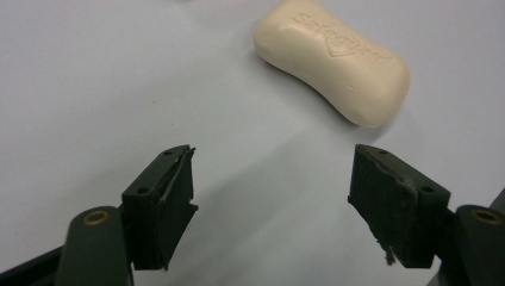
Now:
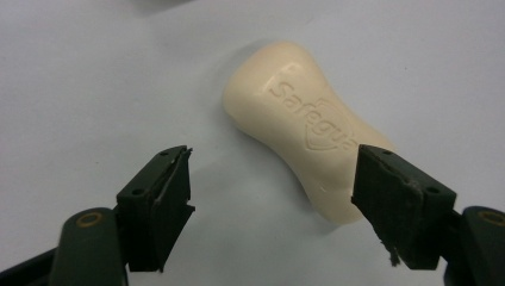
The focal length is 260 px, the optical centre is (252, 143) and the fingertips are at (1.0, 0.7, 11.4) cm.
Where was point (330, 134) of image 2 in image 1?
[346, 44]
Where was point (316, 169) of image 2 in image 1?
[341, 74]
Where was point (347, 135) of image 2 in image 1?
[360, 45]
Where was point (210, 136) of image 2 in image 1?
[245, 77]
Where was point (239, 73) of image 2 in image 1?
[267, 15]
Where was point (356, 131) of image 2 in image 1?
[367, 43]
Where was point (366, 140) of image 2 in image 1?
[376, 50]
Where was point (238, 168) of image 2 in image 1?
[274, 100]
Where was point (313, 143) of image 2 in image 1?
[335, 51]
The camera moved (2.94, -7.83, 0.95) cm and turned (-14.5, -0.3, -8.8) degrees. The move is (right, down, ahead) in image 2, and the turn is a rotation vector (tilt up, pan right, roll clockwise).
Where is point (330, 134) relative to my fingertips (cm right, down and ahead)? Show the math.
In image 1: (346, 44)
Lens distortion: small
Without the rotation = (346, 44) rotated by (14.5, 0.3, 8.8) degrees = (382, -22)
Parallax in y = -22 - 134 = -156 px
Pixels from centre = -22 - 143 = -165 px
Depth = (focal length × move down - pixels from centre × move ahead) / parallax = (260 × (-7.83) - (-165) × 0.95) / (-156) = (-2035.8 - (-156.75)) / (-156) = -1879.05 / (-156) = 12.0 cm
Right of the camera = (x - centre x) × depth / focal length = (330 - 252) × 12.0 / 260 = 3.6 cm
Down from the camera = (y - centre y) × depth / focal length = (134 - 143) × 12.0 / 260 = -0.4 cm
From the fingertips = (right, down, depth) - fingertips = (3.6, -0.4, 12.0) - (1.0, 0.7, 11.4) = (2.6, -1.1, 0.6) cm
Between the fingers? maybe
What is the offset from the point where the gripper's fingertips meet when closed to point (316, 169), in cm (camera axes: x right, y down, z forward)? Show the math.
In image 1: (341, 74)
Lens distortion: small
Without the rotation = (341, 74) rotated by (14.5, 0.3, 8.8) degrees = (367, 14)
Parallax in y = 14 - 169 = -155 px
Pixels from centre = 14 - 143 = -129 px
Depth = (focal length × move down - pixels from centre × move ahead) / parallax = (260 × (-7.83) - (-129) × 0.95) / (-155) = (-2035.8 - (-122.55)) / (-155) = -1913.25 / (-155) = 12.3 cm
Right of the camera = (x - centre x) × depth / focal length = (316 - 252) × 12.3 / 260 = 3.0 cm
Down from the camera = (y - centre y) × depth / focal length = (169 - 143) × 12.3 / 260 = 1.2 cm
From the fingertips = (right, down, depth) - fingertips = (3.0, 1.2, 12.3) - (1.0, 0.7, 11.4) = (2.0, 0.5, 0.9) cm
Between the fingers? maybe
